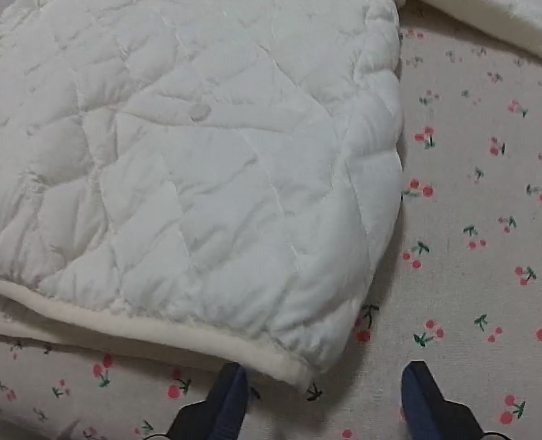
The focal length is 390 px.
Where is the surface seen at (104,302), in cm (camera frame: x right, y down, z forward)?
(-7.1, 3.3, 14.9)

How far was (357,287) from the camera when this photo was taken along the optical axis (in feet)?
0.463

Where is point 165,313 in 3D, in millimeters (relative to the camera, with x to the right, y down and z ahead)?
(-41, 35, 140)

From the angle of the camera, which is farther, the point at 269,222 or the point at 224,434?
the point at 269,222

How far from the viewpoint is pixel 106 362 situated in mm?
166

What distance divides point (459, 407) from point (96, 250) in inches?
6.21

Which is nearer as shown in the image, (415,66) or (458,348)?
(458,348)

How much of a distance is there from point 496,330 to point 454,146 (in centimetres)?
10.0

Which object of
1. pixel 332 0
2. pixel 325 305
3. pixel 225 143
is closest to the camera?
pixel 325 305

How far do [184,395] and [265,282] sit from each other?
68 millimetres

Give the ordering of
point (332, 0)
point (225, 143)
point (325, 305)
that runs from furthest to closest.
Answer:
point (332, 0)
point (225, 143)
point (325, 305)

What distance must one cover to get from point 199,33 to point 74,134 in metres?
0.111

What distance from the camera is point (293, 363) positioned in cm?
12.6

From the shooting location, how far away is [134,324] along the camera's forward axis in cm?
14.1

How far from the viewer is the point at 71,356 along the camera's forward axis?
0.171 meters

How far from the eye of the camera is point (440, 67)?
0.214 metres

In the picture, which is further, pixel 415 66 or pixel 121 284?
pixel 415 66

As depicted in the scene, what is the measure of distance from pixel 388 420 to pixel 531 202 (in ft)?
0.431

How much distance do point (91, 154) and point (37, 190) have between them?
3.7cm

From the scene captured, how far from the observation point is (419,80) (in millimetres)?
211

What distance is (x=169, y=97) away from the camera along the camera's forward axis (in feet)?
0.693

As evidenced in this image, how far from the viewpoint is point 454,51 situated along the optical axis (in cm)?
22.1

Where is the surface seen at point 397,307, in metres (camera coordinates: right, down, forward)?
(0.055, 0.038, 0.158)
